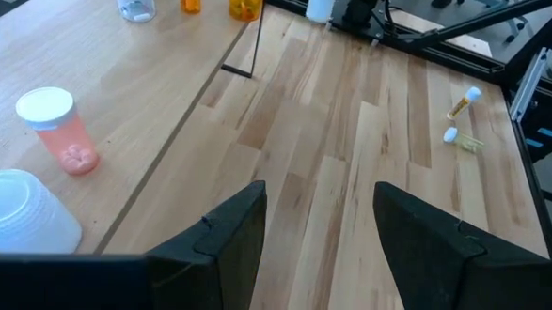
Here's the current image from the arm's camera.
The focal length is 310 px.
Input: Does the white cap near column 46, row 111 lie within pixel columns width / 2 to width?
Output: no
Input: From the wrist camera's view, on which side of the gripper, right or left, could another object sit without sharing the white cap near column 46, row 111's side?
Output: right
